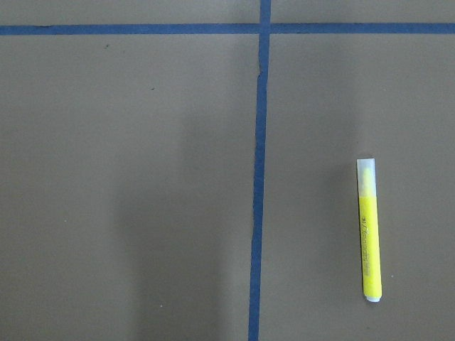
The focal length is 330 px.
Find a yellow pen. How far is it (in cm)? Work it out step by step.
Pixel: (365, 165)
Opposite edges: (365, 159), (373, 301)
Size in the image = √((373 − 365)² + (301 − 159)²) = 142 px
True size ≈ 13.3 cm
Distance = focal length × true size / size in the image = 330 × 13.3 / 142 = 30.9 cm
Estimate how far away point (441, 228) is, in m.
0.310
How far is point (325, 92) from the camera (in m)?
0.318
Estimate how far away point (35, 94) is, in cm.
34.2
